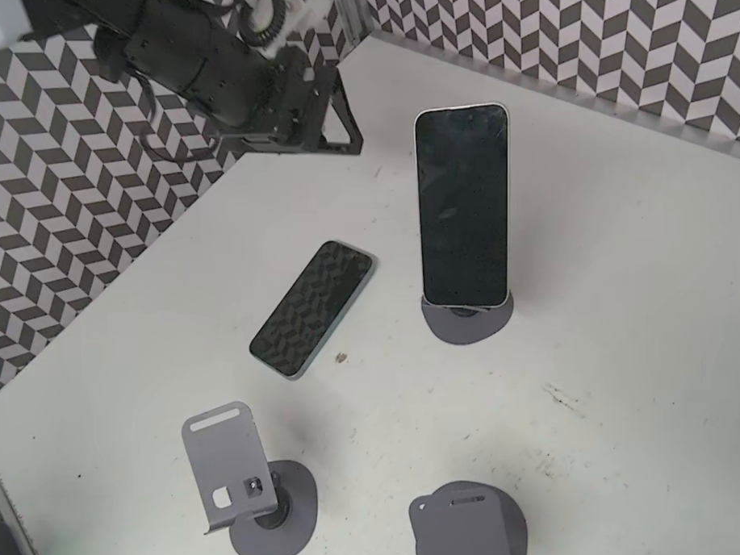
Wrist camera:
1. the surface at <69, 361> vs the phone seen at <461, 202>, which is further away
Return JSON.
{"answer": "surface at <69, 361>"}
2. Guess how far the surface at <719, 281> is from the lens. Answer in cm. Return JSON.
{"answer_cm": 46.6}
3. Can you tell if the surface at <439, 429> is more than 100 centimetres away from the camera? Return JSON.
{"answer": false}
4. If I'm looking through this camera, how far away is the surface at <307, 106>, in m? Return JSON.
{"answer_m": 0.439}
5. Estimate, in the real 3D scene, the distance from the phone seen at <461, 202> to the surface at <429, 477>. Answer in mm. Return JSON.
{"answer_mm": 209}
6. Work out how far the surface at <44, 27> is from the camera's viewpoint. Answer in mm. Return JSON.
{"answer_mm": 308}
